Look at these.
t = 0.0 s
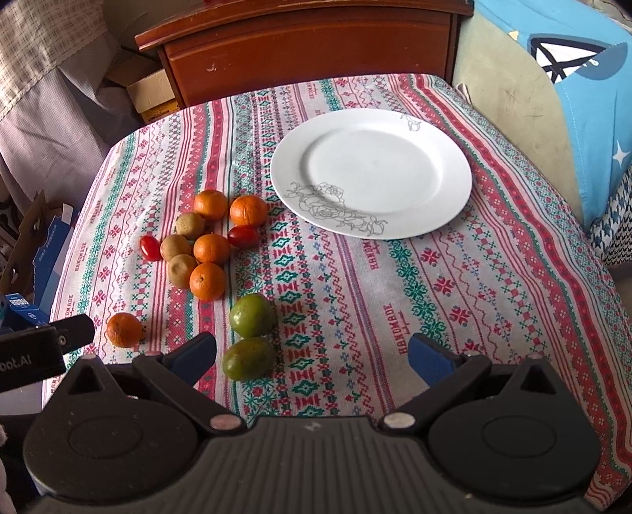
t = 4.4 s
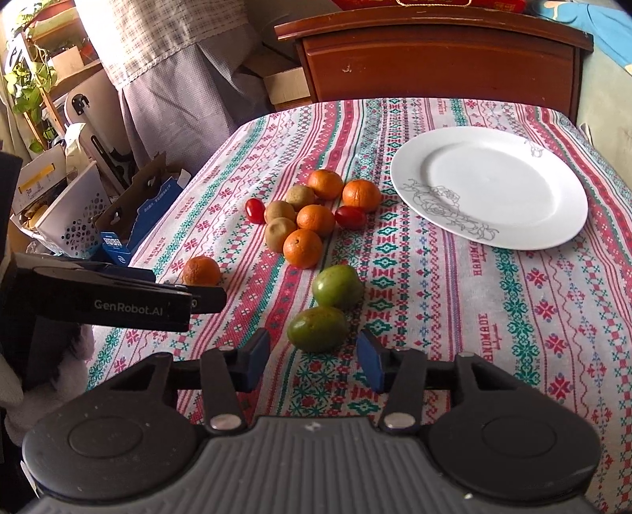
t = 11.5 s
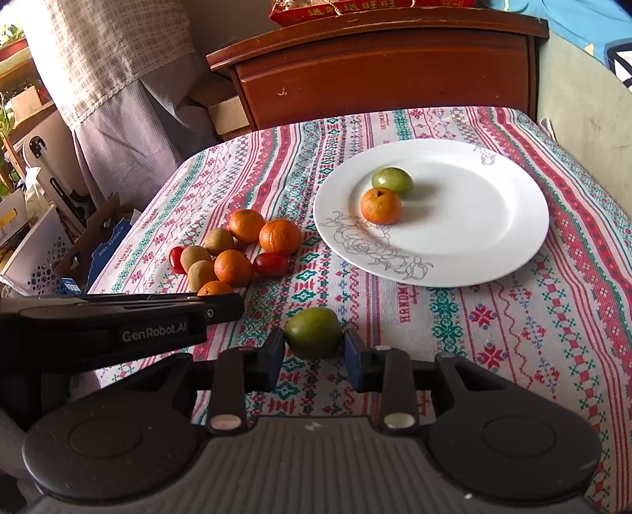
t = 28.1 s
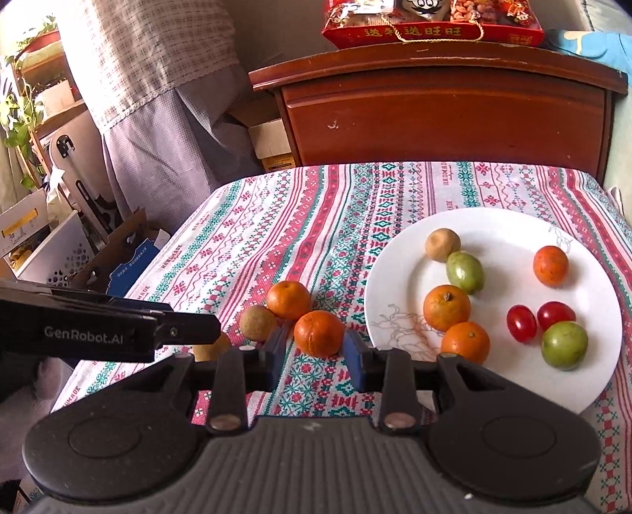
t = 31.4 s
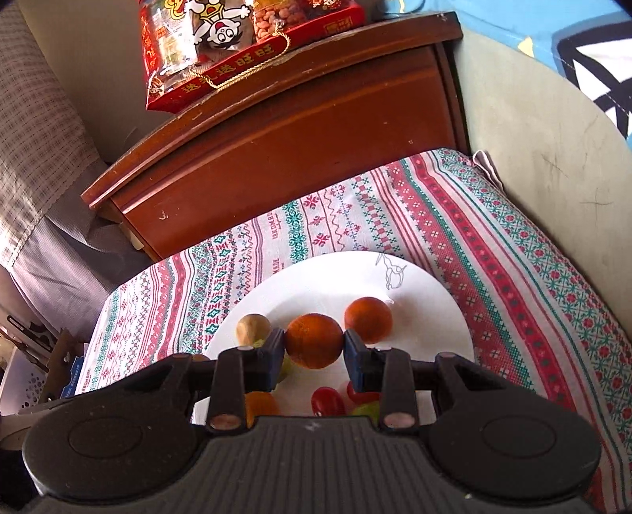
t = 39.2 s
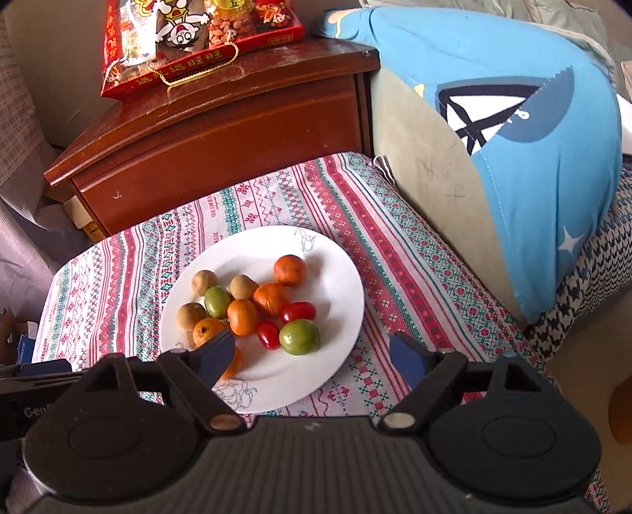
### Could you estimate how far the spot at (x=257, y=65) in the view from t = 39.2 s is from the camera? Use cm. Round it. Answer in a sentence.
The range from the camera to the spot at (x=257, y=65) in the view from t = 39.2 s is 32 centimeters.

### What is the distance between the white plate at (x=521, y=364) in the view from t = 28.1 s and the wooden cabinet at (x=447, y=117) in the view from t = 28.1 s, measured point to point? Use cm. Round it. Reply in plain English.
Straight-line distance, the white plate at (x=521, y=364) in the view from t = 28.1 s to the wooden cabinet at (x=447, y=117) in the view from t = 28.1 s: 28 centimeters.

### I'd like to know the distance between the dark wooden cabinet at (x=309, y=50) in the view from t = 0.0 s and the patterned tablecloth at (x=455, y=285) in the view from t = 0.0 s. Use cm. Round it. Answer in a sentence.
The distance separating the dark wooden cabinet at (x=309, y=50) in the view from t = 0.0 s and the patterned tablecloth at (x=455, y=285) in the view from t = 0.0 s is roughly 37 centimeters.

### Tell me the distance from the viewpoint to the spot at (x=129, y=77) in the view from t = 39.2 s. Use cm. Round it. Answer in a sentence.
Measured from the camera, the spot at (x=129, y=77) in the view from t = 39.2 s is 39 centimeters away.

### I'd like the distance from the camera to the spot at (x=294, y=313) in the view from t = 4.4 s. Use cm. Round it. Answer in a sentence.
From the look of it, the spot at (x=294, y=313) in the view from t = 4.4 s is 20 centimeters from the camera.

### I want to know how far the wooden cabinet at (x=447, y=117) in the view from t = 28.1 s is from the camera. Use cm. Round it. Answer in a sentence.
The image puts the wooden cabinet at (x=447, y=117) in the view from t = 28.1 s at a depth of 30 centimeters.

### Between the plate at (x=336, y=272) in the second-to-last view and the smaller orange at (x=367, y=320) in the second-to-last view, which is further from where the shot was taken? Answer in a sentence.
Between the smaller orange at (x=367, y=320) in the second-to-last view and the plate at (x=336, y=272) in the second-to-last view, the greater distance from the camera belongs to the plate.

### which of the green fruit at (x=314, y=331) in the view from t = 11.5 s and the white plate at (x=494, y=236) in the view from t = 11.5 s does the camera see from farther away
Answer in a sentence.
Depth comparison of the green fruit at (x=314, y=331) in the view from t = 11.5 s and the white plate at (x=494, y=236) in the view from t = 11.5 s: the farther is the white plate.

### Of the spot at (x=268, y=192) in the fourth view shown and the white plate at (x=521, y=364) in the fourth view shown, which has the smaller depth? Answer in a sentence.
Looking at the spot at (x=268, y=192) in the fourth view shown and the white plate at (x=521, y=364) in the fourth view shown, what sits nearer the lens is the white plate at (x=521, y=364) in the fourth view shown.

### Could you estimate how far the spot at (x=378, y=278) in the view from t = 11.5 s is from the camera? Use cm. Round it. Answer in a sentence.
The distance from the camera to the spot at (x=378, y=278) in the view from t = 11.5 s is 19 centimeters.

